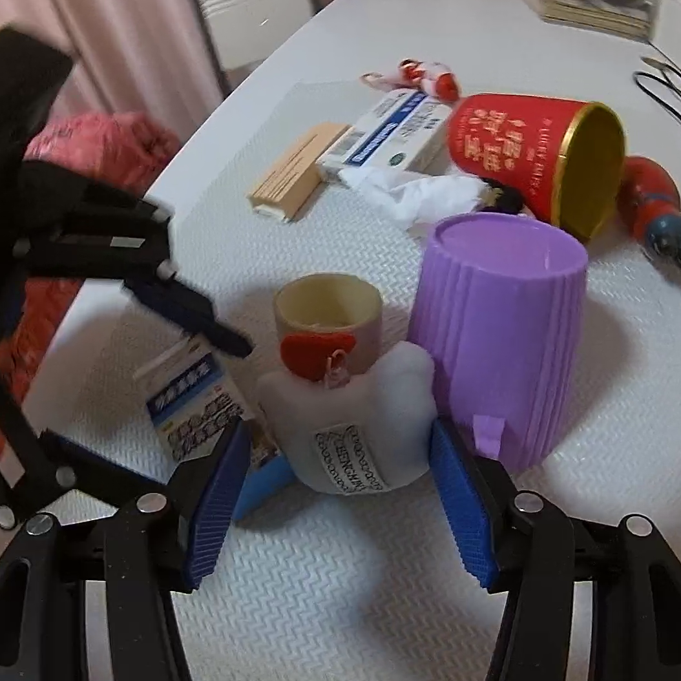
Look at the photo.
> Estimate the red heart's real width, not how big it looks in the image. [mm] No need to be exact.
20
> How much distance separates the camera from the purple cup at column 504, row 335 in mm? No need to be exact.
100
> Depth of the soft white pouch from the viewer in mm? No need to be exact.
110
> What's the depth of the small tan cup at column 329, row 309 in this frame in mm? No need to be exact.
157
